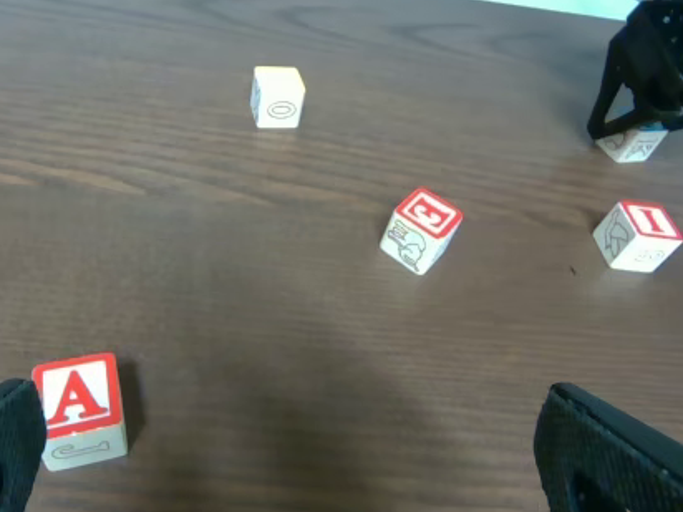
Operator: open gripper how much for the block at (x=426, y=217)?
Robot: approx. 0.032 meters
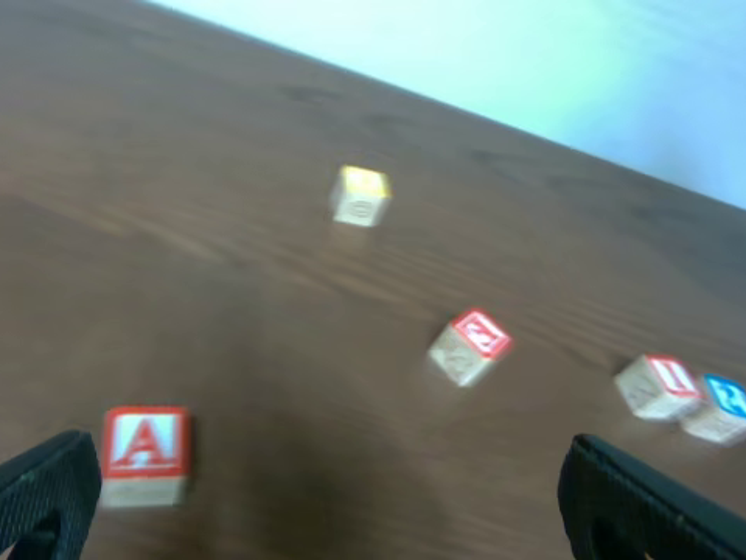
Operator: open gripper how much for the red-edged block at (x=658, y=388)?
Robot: approx. 0.042 meters
